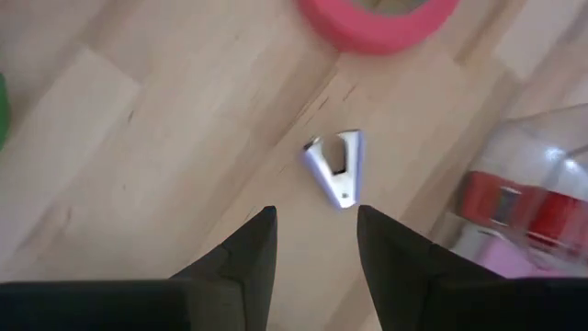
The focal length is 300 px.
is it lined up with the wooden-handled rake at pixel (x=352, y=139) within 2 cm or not No wooden-handled rake in view, so I can't say.
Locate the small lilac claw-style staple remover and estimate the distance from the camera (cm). (x=344, y=187), 21 cm
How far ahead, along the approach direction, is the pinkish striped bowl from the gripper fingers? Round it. This image doesn't seem to have a pinkish striped bowl in it.
